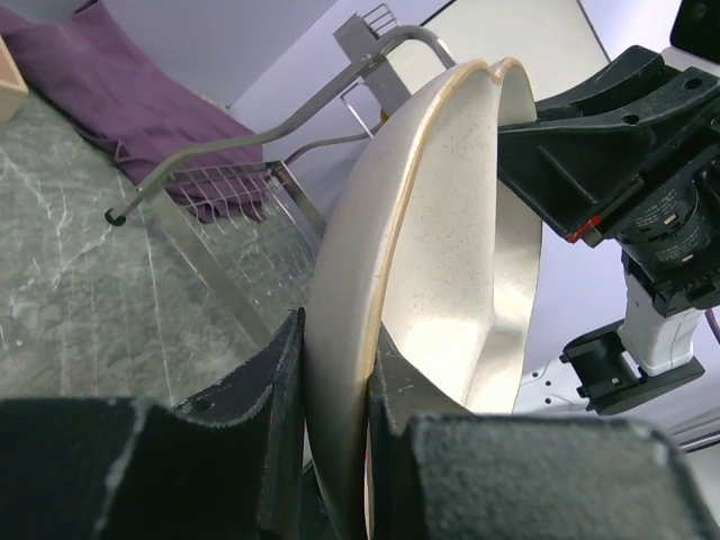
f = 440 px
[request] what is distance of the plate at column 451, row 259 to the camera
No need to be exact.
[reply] The range from the camera to the plate at column 451, row 259 is 17 centimeters.
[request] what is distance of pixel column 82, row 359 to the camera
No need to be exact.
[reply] The range from the camera to pixel column 82, row 359 is 41 centimeters.
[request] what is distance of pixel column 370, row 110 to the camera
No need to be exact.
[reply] The range from the camera to pixel column 370, row 110 is 86 centimeters.
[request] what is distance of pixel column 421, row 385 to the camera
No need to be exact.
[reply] The range from the camera to pixel column 421, row 385 is 9 centimeters.
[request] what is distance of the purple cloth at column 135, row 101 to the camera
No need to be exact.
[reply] The range from the camera to the purple cloth at column 135, row 101 is 63 centimeters.
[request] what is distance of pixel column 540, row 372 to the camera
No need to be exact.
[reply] The range from the camera to pixel column 540, row 372 is 55 centimeters.
